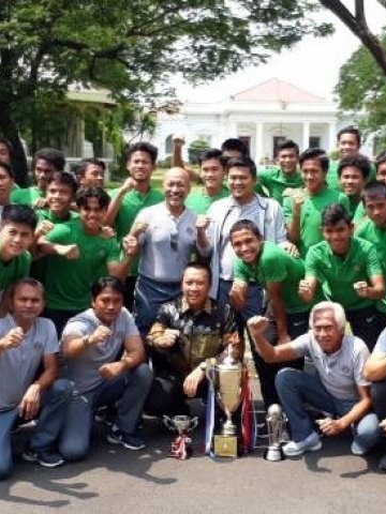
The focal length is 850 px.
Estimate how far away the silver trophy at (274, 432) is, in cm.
520.7
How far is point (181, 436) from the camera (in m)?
5.21
